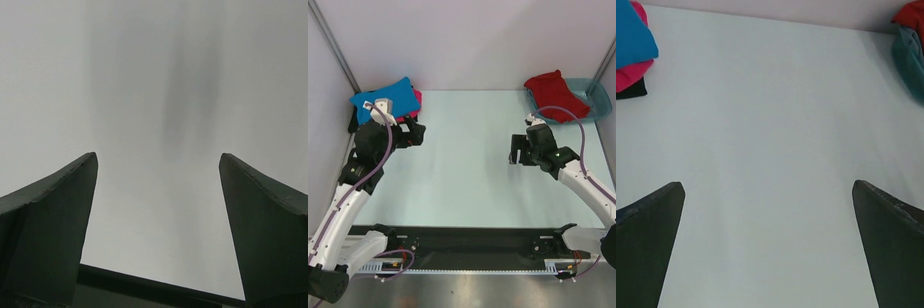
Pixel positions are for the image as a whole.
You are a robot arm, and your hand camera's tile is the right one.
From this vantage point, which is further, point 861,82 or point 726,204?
point 861,82

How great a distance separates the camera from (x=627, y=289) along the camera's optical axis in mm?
92

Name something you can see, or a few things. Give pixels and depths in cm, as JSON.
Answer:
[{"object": "teal tub", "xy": [912, 73], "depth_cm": 65.3}]

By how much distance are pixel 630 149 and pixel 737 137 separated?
162 mm

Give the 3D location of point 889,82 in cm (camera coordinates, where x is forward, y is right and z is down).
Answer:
(66.8, 27.4, -16.3)

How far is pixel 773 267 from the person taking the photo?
0.417 metres

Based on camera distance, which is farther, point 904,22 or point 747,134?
point 904,22

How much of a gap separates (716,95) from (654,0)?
22.6 cm

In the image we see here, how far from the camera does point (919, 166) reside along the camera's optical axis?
1.928 feet

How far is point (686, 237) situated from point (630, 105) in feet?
0.730

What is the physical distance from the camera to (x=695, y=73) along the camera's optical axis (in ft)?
1.695

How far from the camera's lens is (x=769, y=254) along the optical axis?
0.423 metres

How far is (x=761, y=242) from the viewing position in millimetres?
427

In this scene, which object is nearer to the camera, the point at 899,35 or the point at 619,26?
the point at 619,26

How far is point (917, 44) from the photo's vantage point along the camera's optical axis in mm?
602

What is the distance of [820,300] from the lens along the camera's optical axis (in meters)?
0.419

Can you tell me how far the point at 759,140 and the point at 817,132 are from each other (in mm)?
114

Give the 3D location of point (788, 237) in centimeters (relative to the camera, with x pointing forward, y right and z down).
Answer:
(44.2, 2.8, 12.5)
